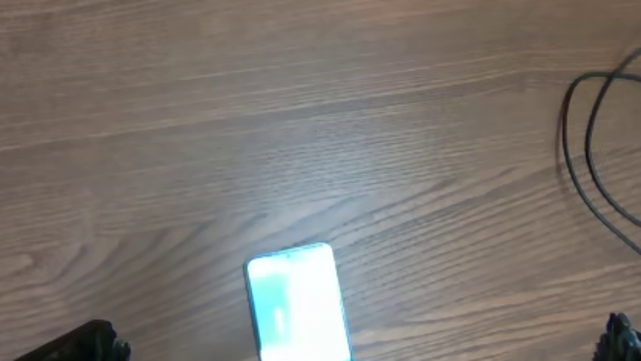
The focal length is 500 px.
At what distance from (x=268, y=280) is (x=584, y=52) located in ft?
1.43

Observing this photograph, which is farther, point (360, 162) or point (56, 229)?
point (360, 162)

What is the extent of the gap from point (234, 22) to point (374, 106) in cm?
15.8

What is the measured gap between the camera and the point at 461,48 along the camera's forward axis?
1.716ft

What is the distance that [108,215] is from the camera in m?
0.43

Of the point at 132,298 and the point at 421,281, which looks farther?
the point at 421,281

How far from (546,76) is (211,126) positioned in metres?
0.36

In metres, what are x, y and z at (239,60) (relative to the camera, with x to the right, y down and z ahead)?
(-0.076, -0.114, 0.481)

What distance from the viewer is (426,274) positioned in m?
0.46

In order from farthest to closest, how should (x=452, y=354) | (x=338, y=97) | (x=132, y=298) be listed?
1. (x=338, y=97)
2. (x=452, y=354)
3. (x=132, y=298)

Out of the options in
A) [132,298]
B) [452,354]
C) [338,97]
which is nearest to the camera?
[132,298]

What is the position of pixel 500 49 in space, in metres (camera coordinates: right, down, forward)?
(0.198, -0.144, 0.531)

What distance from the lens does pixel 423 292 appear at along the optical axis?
0.46 meters

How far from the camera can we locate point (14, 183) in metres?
0.43

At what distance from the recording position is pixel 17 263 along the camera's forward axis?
416 mm

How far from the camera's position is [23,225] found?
423mm

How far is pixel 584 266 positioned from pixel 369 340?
0.24 meters

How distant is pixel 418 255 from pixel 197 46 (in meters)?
0.29

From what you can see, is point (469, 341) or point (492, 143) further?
point (492, 143)

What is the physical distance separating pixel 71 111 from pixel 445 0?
385mm

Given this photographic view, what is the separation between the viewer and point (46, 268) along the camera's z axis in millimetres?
418

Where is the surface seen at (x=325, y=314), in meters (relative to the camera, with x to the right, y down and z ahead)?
(0.005, 0.115, 0.434)

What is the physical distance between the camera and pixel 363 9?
20.27 inches
